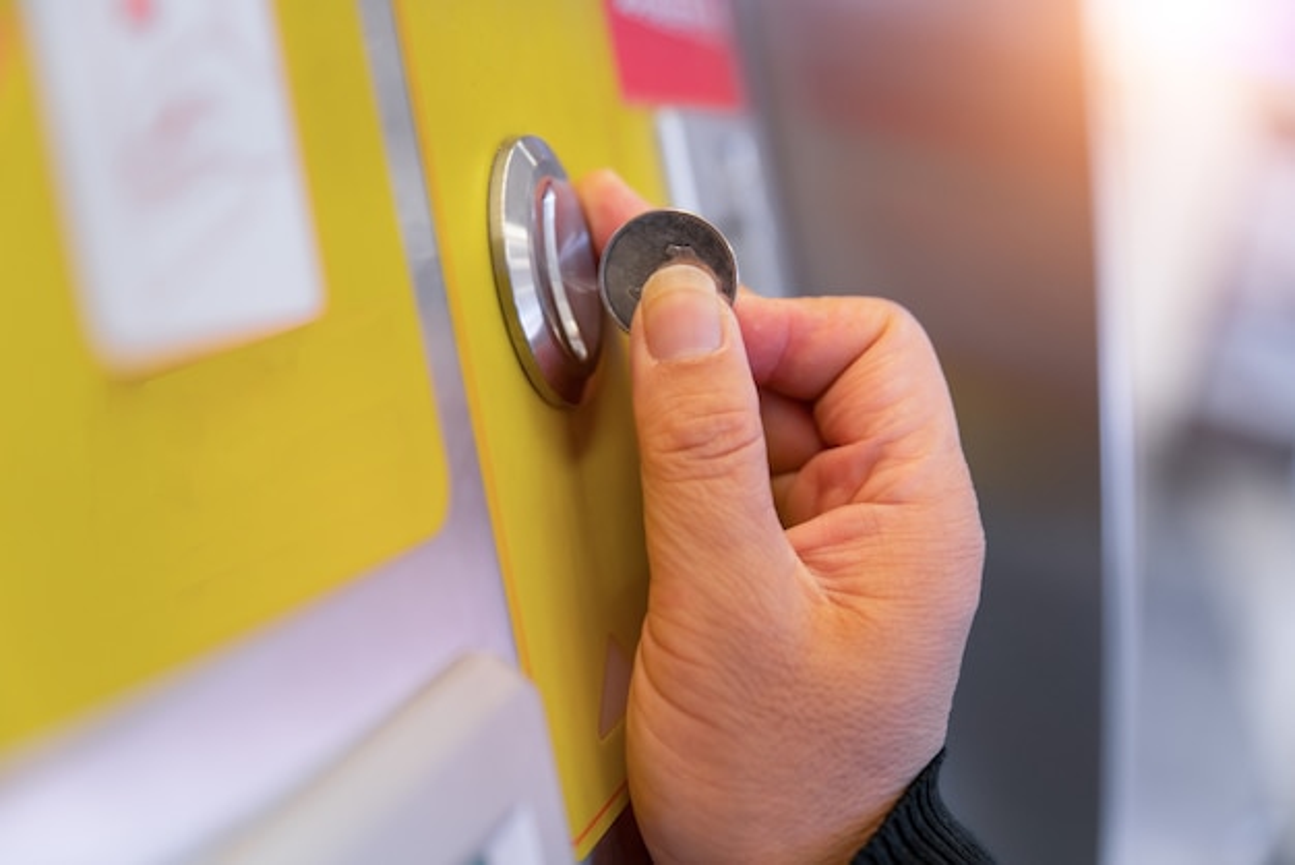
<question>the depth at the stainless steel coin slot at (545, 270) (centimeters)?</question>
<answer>31.1 cm or so.</answer>
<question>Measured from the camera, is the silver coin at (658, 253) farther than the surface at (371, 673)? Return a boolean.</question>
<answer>True</answer>
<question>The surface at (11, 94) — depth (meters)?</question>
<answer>Somewhere near 0.213 m.</answer>
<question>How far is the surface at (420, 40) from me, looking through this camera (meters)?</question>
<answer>I'd estimate 0.282 m.</answer>
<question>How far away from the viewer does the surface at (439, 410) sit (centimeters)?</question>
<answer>Roughly 27.3 cm.</answer>
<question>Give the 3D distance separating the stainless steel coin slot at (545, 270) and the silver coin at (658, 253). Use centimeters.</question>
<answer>Estimated: 2.1 cm.</answer>
